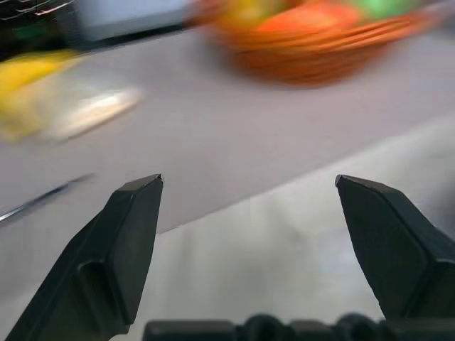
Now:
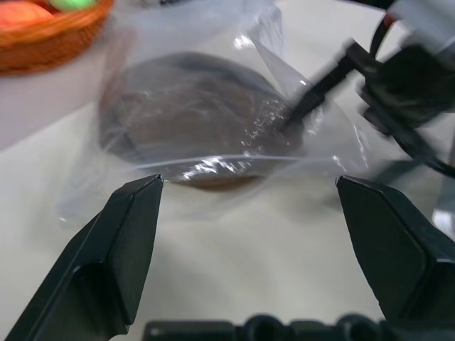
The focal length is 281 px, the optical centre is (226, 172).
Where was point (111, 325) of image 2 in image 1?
on the gripper
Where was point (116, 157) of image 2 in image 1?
hidden
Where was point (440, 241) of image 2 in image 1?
on the gripper
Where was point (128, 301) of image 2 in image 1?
on the gripper
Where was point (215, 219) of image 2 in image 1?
out of view
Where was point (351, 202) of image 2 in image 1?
on the gripper
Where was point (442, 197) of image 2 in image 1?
out of view
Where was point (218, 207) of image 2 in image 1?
out of view
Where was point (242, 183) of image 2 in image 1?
out of view
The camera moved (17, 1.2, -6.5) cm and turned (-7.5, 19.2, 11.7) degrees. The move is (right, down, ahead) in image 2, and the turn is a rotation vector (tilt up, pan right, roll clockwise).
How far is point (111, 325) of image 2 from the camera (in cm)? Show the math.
Same point in image 1: it moves with the camera, so can't triangulate
Depth by eye ~ 6.6 cm
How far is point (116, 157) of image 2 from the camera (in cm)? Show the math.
Same point in image 1: hidden, so can't triangulate
Depth by eye ~ 26.3 cm
